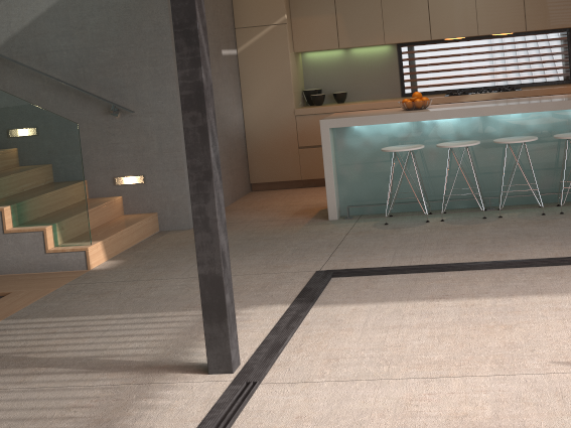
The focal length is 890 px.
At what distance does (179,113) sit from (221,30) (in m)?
1.69

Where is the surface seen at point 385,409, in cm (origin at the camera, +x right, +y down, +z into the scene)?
(41, 80, 376)

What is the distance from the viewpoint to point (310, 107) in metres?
10.0

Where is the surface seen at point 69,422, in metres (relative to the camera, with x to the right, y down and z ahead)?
(-0.90, 0.87, 4.00)

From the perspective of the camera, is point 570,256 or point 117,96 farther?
point 117,96

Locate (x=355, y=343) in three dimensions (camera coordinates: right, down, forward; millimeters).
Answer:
(362, 656, 4620)

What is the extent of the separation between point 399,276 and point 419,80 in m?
4.96

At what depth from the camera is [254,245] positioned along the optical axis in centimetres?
726

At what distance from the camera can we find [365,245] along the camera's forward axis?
6805 millimetres

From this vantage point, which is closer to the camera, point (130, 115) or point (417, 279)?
point (417, 279)

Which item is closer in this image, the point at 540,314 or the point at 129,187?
the point at 540,314

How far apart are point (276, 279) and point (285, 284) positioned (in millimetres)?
174

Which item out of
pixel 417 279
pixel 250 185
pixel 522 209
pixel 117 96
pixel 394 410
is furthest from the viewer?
pixel 250 185

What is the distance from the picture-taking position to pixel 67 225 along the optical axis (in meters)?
7.08

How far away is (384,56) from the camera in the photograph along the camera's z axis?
10.2 meters

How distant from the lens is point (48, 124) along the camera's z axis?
696cm

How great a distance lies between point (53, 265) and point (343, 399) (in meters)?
3.76

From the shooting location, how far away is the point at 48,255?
23.2 ft

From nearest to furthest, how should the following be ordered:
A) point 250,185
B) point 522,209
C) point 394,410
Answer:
1. point 394,410
2. point 522,209
3. point 250,185

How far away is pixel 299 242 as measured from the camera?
7.18 metres

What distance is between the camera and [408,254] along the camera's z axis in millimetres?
6352

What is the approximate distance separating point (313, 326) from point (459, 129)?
3.35 m

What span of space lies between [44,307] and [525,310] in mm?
3079
